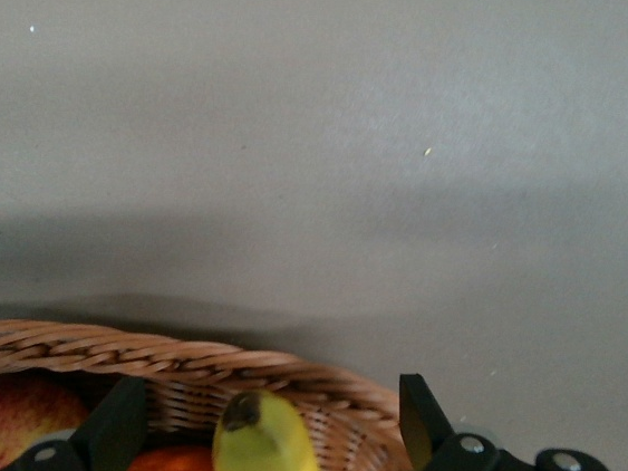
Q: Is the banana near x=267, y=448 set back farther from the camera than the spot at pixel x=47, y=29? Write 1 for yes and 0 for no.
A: 0
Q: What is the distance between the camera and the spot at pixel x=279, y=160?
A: 22.7 centimetres
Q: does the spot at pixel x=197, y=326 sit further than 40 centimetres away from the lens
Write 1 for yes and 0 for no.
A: 0
